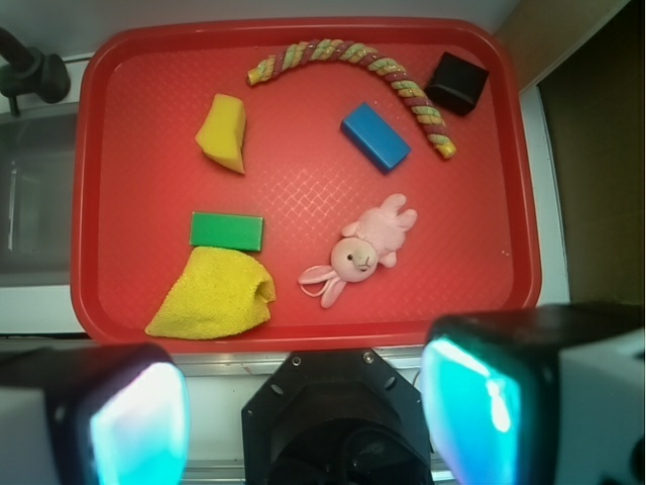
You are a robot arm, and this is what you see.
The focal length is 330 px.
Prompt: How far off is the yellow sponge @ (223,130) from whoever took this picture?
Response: The camera is 28.1 cm from the yellow sponge @ (223,130).

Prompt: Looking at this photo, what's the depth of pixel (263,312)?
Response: That's 27.2 cm.

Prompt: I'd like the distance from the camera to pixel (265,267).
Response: Roughly 29.2 cm.

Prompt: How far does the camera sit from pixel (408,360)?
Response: It's roughly 28.4 cm from the lens.

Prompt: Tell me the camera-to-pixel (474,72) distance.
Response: I'd say 30.0 cm.

